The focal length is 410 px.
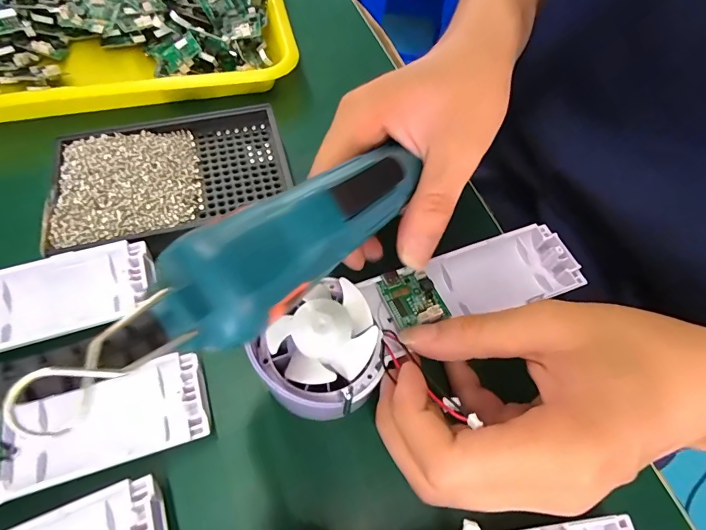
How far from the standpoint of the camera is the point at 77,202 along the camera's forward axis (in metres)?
0.231

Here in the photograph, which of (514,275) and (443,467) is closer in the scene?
(443,467)

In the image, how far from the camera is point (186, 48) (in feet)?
0.939

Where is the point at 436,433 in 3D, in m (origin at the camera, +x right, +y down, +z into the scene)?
(0.030, 0.061, 0.147)

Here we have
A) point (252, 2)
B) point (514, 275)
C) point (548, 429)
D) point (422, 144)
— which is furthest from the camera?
point (252, 2)

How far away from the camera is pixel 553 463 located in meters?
0.133

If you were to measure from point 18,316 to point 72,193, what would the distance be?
7.3cm

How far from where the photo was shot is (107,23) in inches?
12.22

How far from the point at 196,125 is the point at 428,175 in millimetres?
169

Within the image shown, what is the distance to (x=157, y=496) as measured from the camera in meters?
0.168

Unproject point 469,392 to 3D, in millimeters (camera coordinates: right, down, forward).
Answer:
(57, 63, 202)

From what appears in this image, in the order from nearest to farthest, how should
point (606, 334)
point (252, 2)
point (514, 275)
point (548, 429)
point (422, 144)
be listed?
point (548, 429) → point (606, 334) → point (422, 144) → point (514, 275) → point (252, 2)

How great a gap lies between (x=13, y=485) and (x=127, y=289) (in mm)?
91

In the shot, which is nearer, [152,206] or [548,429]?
[548,429]

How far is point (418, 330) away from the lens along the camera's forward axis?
0.187 meters

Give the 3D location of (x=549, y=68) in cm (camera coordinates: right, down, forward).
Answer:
(12.3, -12.3, 25.6)

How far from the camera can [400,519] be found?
215 millimetres

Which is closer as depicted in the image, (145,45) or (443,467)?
(443,467)

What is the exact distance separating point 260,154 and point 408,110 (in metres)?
0.117

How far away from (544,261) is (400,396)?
127mm

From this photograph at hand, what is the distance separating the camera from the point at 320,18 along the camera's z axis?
63.6cm

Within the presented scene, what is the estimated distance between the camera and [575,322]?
16.5 cm

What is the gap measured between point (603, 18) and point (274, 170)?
20.9cm
